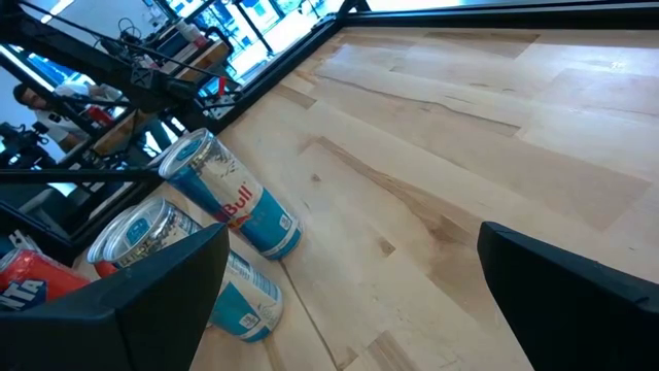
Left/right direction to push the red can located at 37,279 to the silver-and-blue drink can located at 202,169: right.
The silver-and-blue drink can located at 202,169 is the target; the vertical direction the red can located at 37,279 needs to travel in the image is up.
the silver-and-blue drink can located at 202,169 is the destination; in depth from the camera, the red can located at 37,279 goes closer
